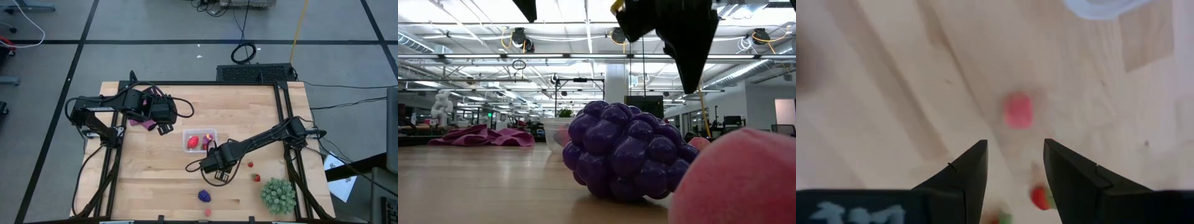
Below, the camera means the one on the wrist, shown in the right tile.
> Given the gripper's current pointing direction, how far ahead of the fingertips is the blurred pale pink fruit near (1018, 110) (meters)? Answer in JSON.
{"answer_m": 0.085}
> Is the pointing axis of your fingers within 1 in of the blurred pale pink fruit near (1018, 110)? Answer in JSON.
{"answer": true}
